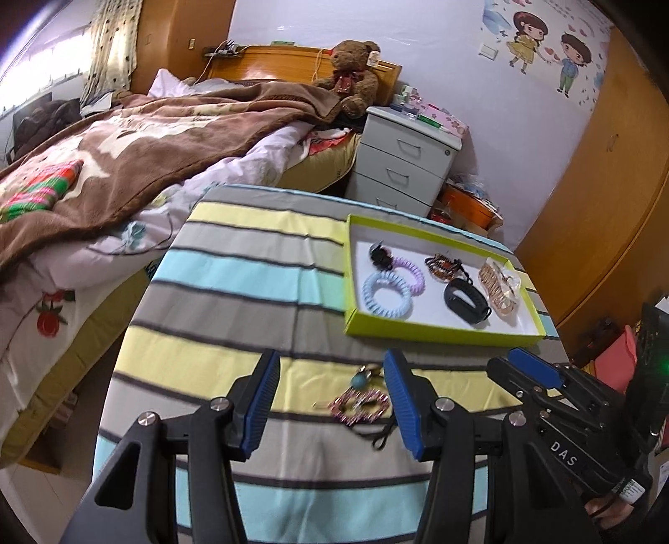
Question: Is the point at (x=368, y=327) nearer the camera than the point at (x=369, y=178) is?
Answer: Yes.

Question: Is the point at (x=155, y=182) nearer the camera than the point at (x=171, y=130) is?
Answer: Yes.

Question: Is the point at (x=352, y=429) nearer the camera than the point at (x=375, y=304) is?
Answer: Yes.

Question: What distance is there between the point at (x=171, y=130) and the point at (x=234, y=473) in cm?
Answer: It's about 96.8 centimetres.

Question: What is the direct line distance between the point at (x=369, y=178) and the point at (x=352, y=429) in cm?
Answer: That's roughly 105.4 centimetres.

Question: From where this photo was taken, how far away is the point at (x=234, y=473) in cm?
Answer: Somewhere near 13.2 centimetres.

